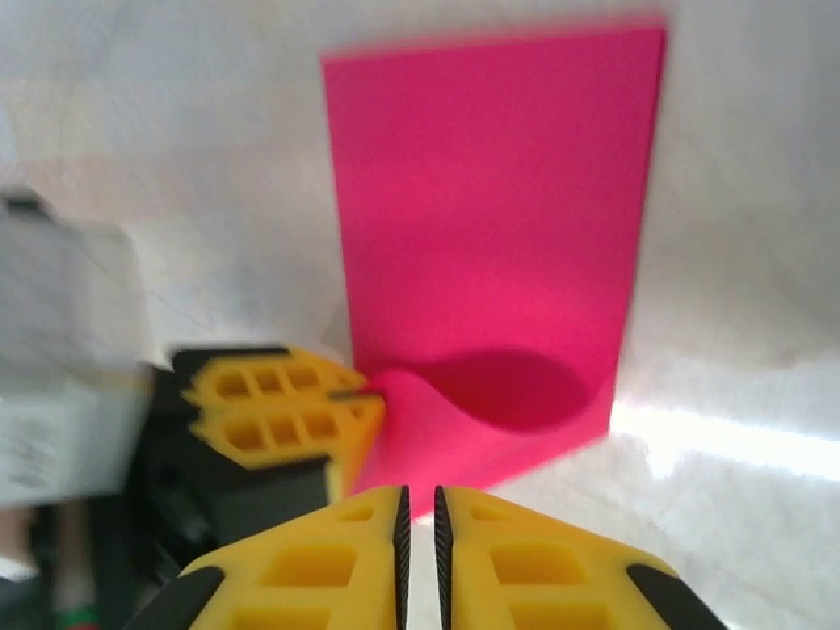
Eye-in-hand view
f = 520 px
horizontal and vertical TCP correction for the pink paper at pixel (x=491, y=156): 0.7 inches to the right, 2.0 inches up
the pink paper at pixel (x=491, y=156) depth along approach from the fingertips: 2.8 inches
